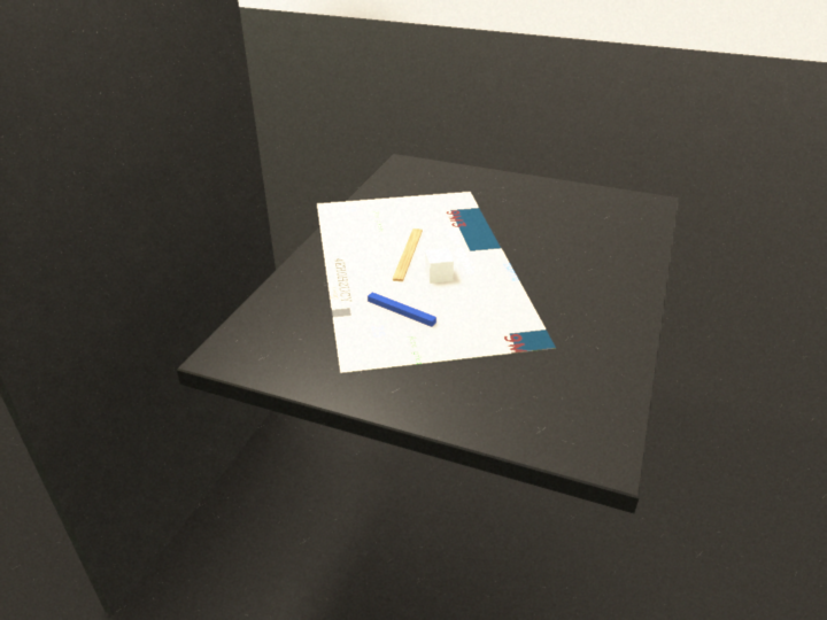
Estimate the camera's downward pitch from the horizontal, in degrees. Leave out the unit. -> 36
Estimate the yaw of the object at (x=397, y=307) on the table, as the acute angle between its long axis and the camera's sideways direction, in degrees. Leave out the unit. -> 34
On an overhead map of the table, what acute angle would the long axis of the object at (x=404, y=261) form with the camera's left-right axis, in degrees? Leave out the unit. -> 79
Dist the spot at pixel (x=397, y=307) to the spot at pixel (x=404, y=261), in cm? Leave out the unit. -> 13
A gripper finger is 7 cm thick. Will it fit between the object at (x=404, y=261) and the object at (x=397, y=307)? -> No.
